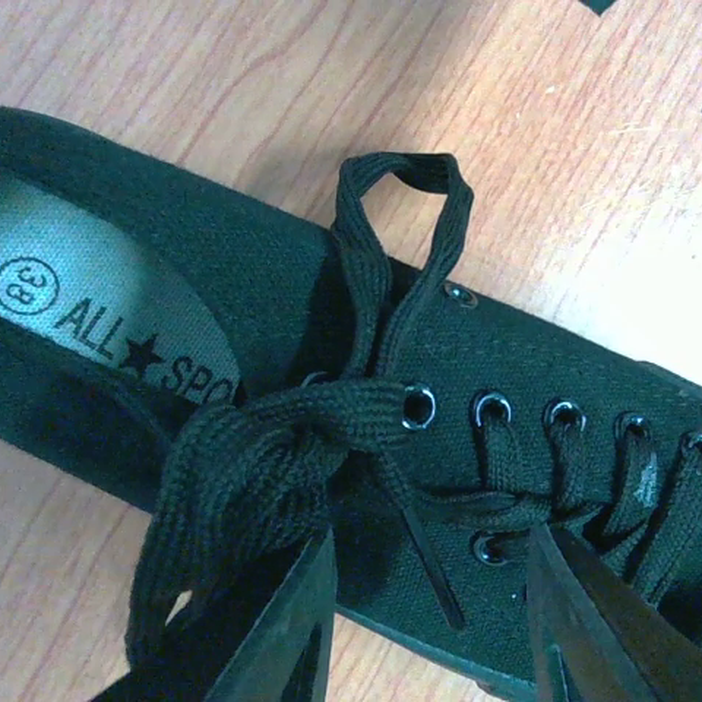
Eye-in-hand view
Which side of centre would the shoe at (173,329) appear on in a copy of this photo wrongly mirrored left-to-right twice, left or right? left
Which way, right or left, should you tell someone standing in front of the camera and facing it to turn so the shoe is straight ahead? right
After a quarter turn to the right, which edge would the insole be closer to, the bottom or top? top
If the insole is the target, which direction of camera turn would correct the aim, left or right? left
